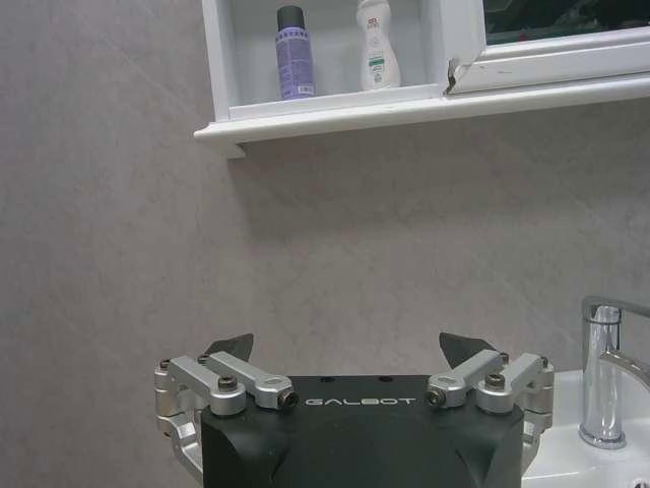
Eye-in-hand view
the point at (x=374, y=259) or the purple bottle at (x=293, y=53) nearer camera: purple bottle at (x=293, y=53)
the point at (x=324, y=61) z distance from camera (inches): 22.7
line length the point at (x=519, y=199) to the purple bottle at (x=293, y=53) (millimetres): 378
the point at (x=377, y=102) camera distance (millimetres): 476
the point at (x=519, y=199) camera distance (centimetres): 58.4
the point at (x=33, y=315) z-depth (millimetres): 615
